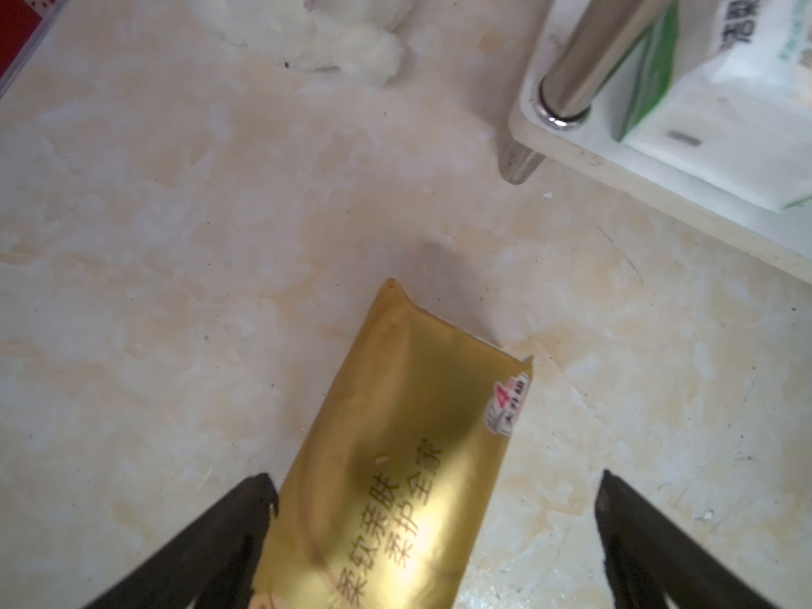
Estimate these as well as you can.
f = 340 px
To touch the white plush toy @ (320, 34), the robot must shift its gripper two inches left, five inches up and six inches forward.
